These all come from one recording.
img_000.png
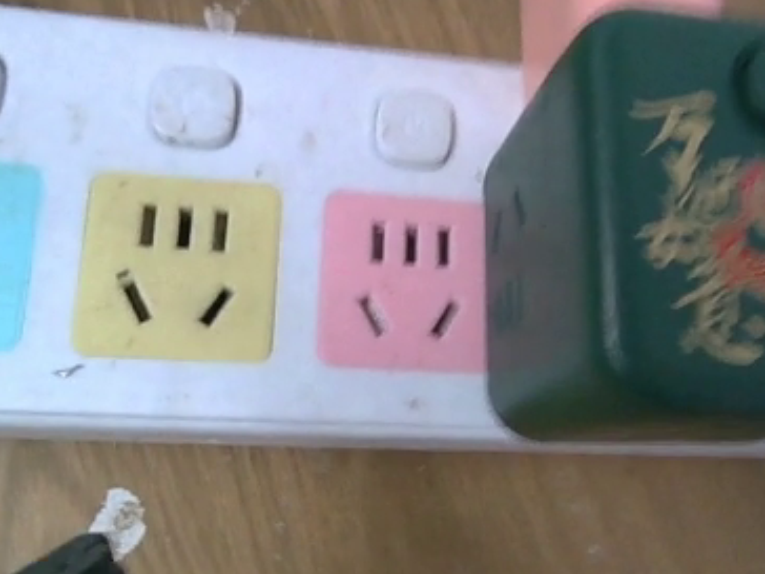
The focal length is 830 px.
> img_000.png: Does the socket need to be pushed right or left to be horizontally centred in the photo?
Right
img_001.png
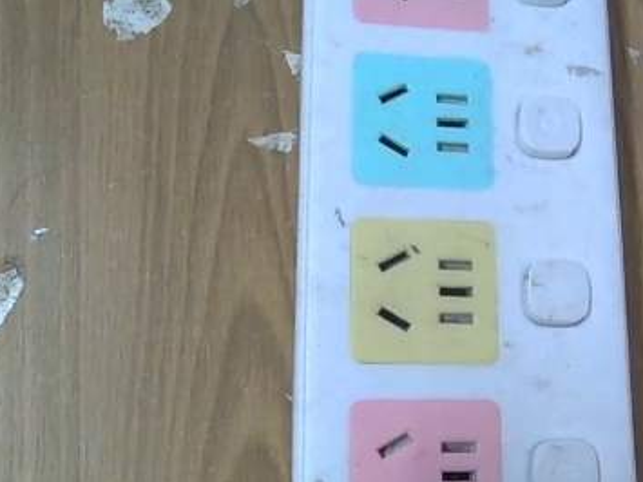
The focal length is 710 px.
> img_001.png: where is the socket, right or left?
Right
